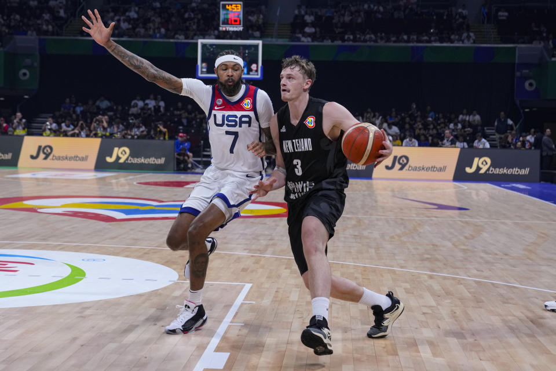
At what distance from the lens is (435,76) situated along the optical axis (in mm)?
31359

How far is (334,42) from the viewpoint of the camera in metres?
29.8

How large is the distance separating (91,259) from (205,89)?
2887mm

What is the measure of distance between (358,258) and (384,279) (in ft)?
3.90

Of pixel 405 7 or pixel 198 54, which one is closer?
pixel 198 54

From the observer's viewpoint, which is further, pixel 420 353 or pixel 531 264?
pixel 531 264

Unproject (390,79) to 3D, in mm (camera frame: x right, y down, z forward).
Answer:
(6018, -5676, 31906)

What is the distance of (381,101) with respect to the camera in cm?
3212

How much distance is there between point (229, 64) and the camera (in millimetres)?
4812

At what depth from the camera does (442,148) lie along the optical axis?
68.6ft

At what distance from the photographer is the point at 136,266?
6438mm

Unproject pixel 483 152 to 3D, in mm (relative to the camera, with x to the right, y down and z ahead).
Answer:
(7228, -1169, 20859)

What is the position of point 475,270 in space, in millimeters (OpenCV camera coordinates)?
(2247, 964, 6750)

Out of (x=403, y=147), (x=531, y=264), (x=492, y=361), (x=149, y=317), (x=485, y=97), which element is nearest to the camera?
(x=492, y=361)

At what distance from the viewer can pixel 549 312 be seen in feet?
16.5

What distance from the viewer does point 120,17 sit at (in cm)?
3191

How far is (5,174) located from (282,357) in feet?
54.6

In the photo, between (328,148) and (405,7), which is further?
(405,7)

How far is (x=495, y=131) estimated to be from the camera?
26.7 metres

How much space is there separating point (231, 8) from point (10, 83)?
14.6 metres

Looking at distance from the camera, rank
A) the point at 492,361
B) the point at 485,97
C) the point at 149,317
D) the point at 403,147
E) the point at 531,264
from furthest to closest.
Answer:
the point at 485,97 → the point at 403,147 → the point at 531,264 → the point at 149,317 → the point at 492,361

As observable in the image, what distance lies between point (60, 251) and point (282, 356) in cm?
419

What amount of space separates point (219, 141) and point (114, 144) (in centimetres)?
1784
